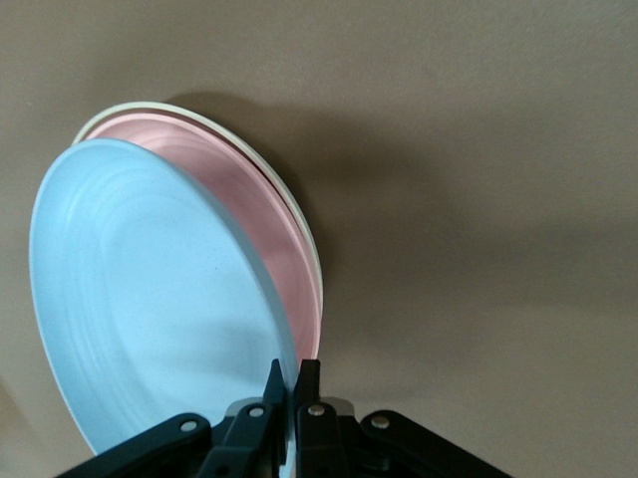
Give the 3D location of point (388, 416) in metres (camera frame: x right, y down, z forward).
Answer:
(0.019, 0.050, 0.110)

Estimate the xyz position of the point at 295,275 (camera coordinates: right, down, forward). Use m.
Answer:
(-0.014, 0.018, 0.201)

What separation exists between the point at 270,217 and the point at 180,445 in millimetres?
119

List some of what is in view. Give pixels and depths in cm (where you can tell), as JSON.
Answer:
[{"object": "pale pink plate", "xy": [269, 218], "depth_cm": 20.0}, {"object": "light blue plate", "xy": [149, 299], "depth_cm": 22.3}, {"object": "cream-beige plate", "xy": [194, 115]}]

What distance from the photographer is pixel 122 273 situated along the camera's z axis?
226 millimetres

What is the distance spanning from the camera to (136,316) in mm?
231

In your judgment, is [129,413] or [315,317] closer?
[315,317]

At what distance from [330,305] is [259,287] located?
92mm

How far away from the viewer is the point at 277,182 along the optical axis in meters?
0.200

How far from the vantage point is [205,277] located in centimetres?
19.9

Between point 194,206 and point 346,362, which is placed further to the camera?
point 346,362

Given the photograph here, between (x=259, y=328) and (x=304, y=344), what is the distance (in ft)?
0.082

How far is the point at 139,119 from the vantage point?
0.709 ft

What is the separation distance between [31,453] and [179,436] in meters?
0.617

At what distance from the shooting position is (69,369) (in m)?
0.234

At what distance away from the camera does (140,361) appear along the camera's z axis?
0.237 metres

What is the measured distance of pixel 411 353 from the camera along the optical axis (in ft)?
0.722

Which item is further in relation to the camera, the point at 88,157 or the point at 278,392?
the point at 88,157
